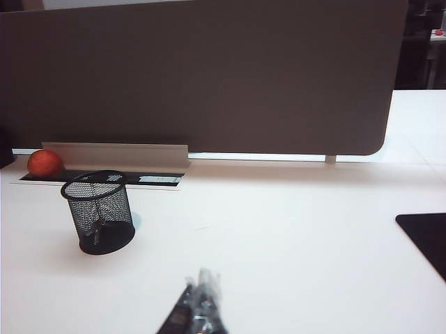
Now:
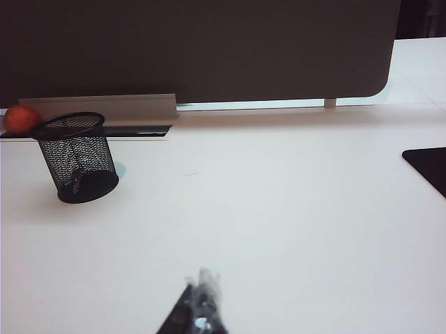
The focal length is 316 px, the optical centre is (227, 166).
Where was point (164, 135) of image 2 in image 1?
[176, 184]
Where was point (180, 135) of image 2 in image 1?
[192, 185]
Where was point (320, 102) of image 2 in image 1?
[321, 158]
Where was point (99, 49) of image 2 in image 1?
[121, 102]
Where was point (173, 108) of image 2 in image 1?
[185, 157]
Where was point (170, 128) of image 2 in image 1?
[182, 177]
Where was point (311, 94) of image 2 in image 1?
[312, 150]
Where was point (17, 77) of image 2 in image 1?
[42, 122]
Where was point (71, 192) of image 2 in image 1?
[92, 243]
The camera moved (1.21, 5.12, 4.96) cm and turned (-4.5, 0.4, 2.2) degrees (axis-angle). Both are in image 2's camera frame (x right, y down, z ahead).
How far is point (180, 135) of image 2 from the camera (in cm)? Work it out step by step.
Same point in image 1: (192, 185)
Lens distortion: small
Without the rotation = (192, 185) rotated by (4.5, -0.4, -2.2) degrees = (190, 162)
Shift in y = 162 - 135 = 27 px
Pixels from centre = 162 - 166 = -4 px
Depth = (focal length * move down - pixels from centre * move ahead) / shift = (316 * 5.12 - (-4) * 4.96) / 27 = (1617.92 - (-19.84)) / 27 = 1637.76 / 27 = 60.7 cm
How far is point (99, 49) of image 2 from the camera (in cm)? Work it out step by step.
Same point in image 1: (121, 102)
Lens distortion: small
Without the rotation = (121, 102) rotated by (4.5, -0.4, -2.2) degrees = (114, 80)
Shift in y = 80 - 49 = 31 px
Pixels from centre = 80 - 166 = -86 px
Depth = (focal length * move down - pixels from centre * move ahead) / shift = (316 * 5.12 - (-86) * 4.96) / 31 = (1617.92 - (-426.56)) / 31 = 2044.48 / 31 = 66.0 cm
